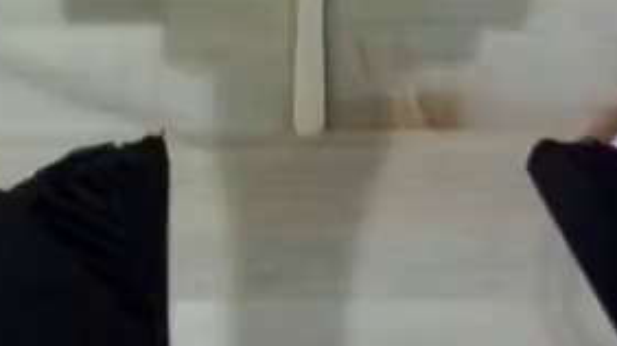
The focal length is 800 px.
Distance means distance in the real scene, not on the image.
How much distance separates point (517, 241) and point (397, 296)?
0.199 ft

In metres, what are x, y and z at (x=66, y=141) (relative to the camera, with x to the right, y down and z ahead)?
(-0.104, -0.013, 0.334)

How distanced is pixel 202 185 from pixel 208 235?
27 millimetres

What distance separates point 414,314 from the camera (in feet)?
1.340

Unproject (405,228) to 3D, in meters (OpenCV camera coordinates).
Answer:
(0.043, 0.025, 0.384)

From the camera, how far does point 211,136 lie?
0.344 meters

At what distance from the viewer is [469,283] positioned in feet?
1.326

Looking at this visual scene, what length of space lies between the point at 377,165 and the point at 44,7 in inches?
6.30

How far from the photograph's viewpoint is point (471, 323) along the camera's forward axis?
41.6cm

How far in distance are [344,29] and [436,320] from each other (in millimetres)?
160

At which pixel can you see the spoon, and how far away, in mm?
(309, 3), 322 mm

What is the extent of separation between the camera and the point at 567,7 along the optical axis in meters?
0.342

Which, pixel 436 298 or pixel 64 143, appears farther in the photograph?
pixel 436 298

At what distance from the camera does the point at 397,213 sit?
378mm

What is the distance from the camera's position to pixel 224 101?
0.337 metres

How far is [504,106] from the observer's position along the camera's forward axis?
36.0 cm

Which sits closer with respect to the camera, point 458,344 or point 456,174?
point 456,174
